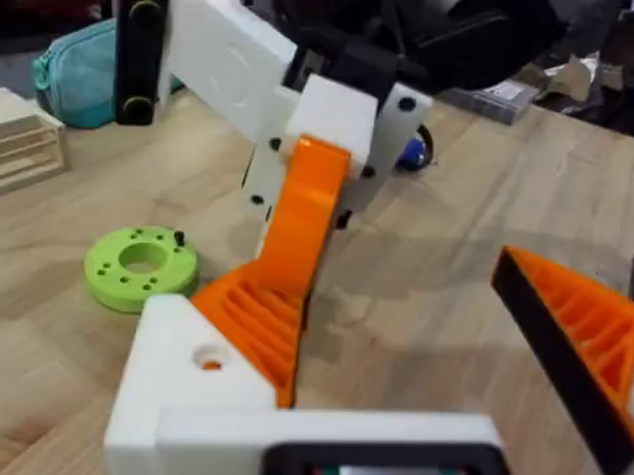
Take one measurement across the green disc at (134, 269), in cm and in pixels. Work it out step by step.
Physical span ≈ 8.5 cm
Edges: (85, 269), (197, 269)
Span in the image = 197 - 85 = 112 px
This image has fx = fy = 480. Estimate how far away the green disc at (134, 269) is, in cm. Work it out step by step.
Depth = focal length × physical span / span in the image = 480 × 8.5 / 112 = 36.4 cm
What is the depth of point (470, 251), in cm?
49.2
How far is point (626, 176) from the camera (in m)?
0.689
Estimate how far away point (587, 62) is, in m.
1.594
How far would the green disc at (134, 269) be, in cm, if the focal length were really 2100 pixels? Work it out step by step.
Depth = focal length × physical span / span in the image = 2100 × 8.5 / 112 = 159.4 cm
